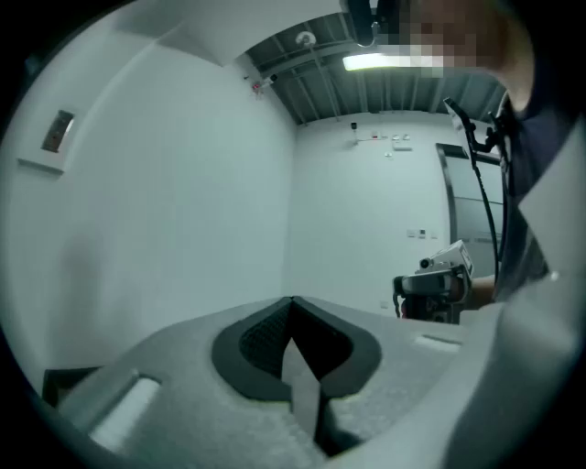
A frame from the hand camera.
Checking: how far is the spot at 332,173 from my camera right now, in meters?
1.583m
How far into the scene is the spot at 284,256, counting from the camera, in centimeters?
160.3cm
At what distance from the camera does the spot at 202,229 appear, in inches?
32.2in
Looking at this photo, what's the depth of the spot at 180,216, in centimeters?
69.6cm
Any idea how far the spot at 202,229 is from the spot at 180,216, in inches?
6.4in
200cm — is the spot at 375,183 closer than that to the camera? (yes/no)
yes
